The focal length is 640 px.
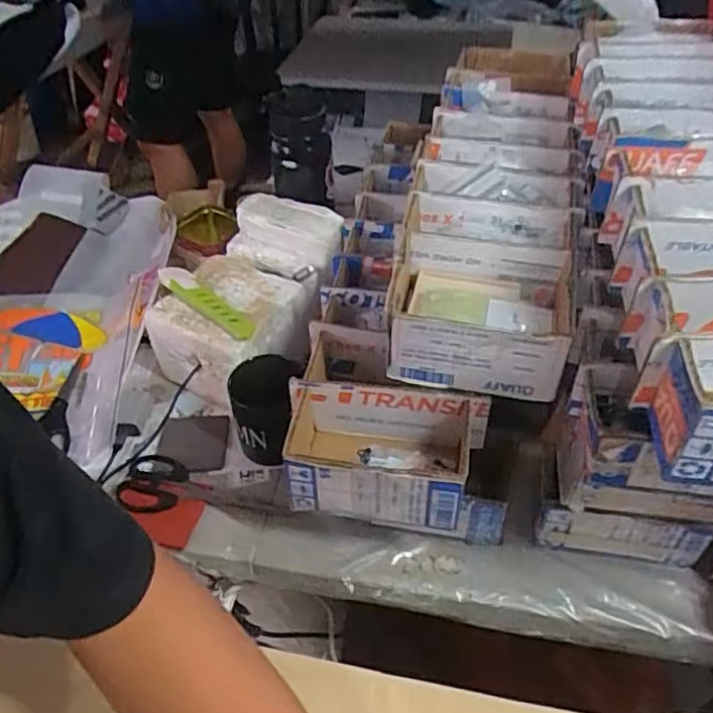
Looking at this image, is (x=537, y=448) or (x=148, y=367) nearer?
(x=537, y=448)

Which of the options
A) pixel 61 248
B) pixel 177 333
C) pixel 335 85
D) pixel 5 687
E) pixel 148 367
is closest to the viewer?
pixel 5 687

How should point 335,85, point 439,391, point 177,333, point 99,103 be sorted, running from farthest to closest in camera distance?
1. point 99,103
2. point 335,85
3. point 177,333
4. point 439,391

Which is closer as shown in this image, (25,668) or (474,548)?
(25,668)

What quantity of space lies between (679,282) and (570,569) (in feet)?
1.056

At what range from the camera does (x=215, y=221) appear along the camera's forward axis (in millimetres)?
966

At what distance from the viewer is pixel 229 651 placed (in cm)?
32.8

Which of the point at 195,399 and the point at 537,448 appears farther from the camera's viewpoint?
the point at 195,399

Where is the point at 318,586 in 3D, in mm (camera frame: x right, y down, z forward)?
(-38, 228, 631)

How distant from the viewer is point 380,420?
61.2 cm

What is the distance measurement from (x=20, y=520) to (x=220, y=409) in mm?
511

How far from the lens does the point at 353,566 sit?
62.3 centimetres

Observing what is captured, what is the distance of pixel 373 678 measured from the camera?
42.7 cm

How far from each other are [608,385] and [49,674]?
17.84 inches

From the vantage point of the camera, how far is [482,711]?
1.347 feet

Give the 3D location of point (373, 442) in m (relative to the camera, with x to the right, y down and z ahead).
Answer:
(0.017, 0.085, 0.636)

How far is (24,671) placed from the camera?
1.422 ft

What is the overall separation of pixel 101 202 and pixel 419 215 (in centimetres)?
64.2

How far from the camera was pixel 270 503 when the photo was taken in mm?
670

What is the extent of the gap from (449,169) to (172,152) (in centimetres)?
166.9

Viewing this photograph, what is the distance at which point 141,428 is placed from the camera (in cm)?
76.3

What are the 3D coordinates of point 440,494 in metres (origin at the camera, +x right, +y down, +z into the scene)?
(0.069, 0.114, 0.527)

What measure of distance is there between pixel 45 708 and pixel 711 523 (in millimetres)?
541
